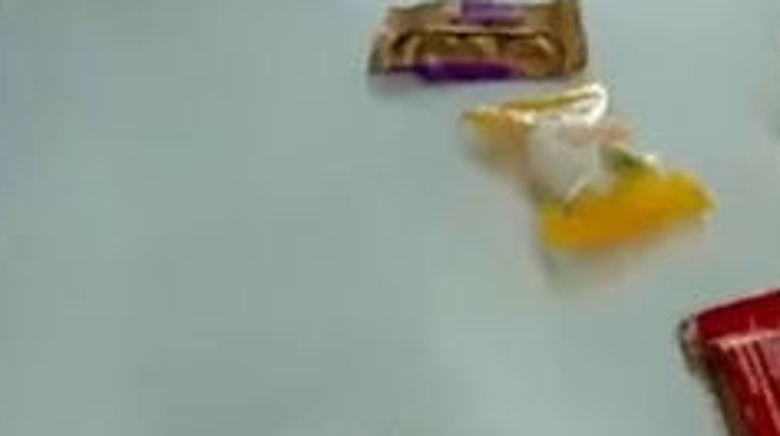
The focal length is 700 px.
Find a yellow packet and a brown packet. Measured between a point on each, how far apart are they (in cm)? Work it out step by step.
Yellow packet: pixel (586, 173), depth ≈ 19.9 cm
Brown packet: pixel (477, 41), depth ≈ 26.3 cm
Offset in the image plane ≈ 5.7 cm
Depth offset = 26.3 - 19.9 = 6.4 cm
Distance = √(offset in the image plane² + depth offset²) = √(5.7² + 6.4²) = 8.6 cm
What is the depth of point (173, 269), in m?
0.231
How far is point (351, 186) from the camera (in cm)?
24.1
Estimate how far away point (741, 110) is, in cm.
22.6
